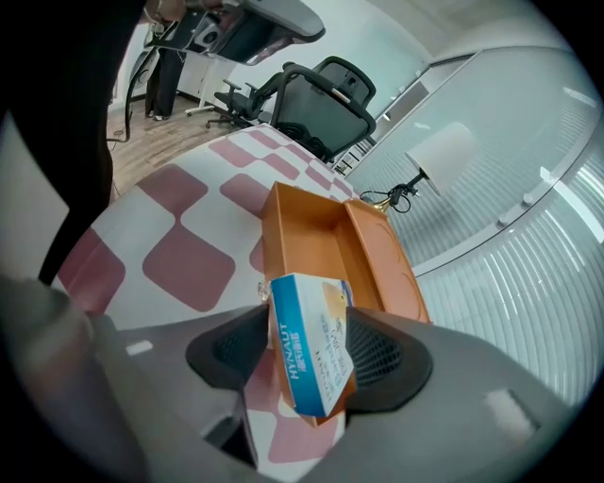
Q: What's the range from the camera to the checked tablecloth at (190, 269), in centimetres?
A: 12 centimetres
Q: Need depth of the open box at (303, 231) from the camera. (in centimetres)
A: 22 centimetres
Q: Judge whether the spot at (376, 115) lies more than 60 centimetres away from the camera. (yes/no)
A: yes
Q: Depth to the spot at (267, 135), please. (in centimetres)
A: 35 centimetres
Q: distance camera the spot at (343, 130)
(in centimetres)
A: 63 centimetres
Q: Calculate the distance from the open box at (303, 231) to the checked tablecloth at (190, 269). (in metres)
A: 0.16 metres
